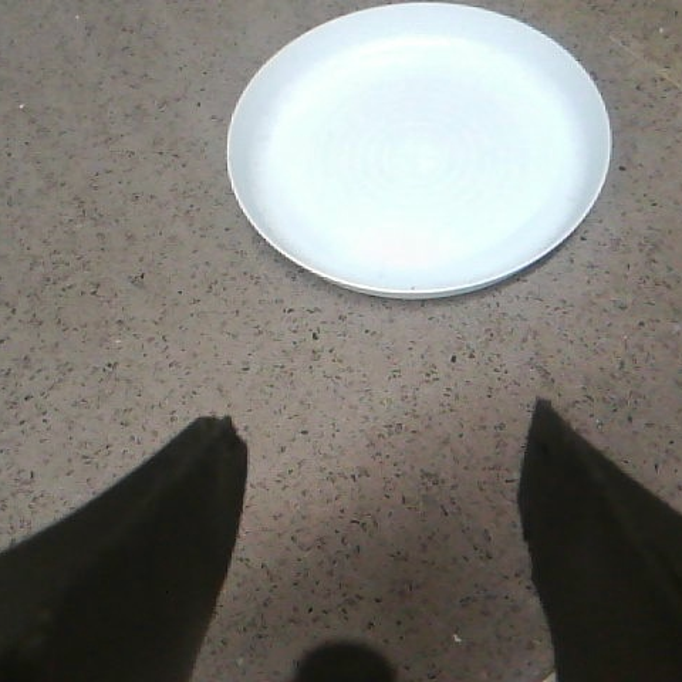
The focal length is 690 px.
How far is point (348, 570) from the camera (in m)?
0.26
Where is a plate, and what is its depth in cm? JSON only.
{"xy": [418, 148], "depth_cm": 35.4}
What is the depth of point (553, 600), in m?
0.10
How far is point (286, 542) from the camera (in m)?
0.27
